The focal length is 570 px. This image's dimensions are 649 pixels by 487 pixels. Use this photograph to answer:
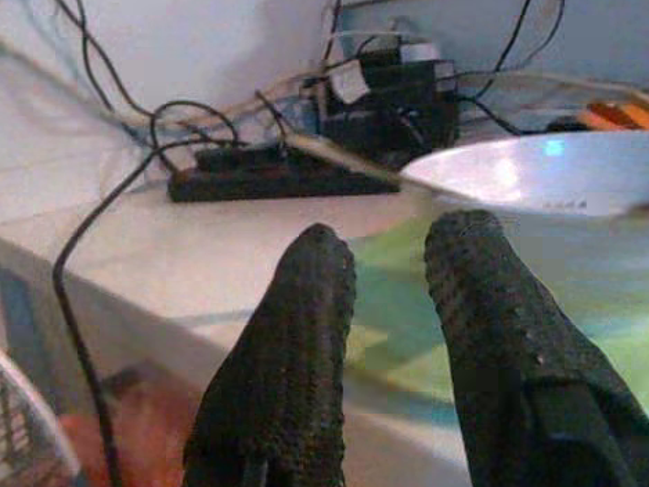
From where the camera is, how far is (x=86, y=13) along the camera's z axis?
23.64 inches

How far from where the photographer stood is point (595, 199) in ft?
0.928

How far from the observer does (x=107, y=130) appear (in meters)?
0.647

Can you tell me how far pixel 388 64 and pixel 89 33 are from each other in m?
0.353

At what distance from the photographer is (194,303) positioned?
1.102 ft

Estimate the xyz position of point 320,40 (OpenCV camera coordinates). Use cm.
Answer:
(-0.6, -31.4, 83.9)

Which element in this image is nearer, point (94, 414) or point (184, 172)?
point (94, 414)

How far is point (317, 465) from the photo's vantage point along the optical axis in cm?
6.2

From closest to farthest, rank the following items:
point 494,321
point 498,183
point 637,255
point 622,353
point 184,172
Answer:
point 494,321
point 637,255
point 622,353
point 498,183
point 184,172

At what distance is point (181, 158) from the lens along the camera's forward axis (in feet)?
2.219

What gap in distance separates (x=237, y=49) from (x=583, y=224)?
661mm

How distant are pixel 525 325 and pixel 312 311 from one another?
2.8cm

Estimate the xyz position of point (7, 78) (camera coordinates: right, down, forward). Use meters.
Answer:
(-0.324, -0.170, 0.566)

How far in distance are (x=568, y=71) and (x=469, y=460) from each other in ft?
2.137

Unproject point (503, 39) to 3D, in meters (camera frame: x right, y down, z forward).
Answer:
(0.225, -0.258, 0.674)

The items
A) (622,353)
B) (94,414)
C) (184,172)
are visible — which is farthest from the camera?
(184,172)

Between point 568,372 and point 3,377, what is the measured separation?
313mm

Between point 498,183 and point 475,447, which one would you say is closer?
point 475,447

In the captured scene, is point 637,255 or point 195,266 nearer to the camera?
point 637,255

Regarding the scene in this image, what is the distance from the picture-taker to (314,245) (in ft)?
0.307

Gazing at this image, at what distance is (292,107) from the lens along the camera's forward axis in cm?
77.2

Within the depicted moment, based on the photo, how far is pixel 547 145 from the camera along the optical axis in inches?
11.81

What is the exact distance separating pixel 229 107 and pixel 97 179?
0.198 m
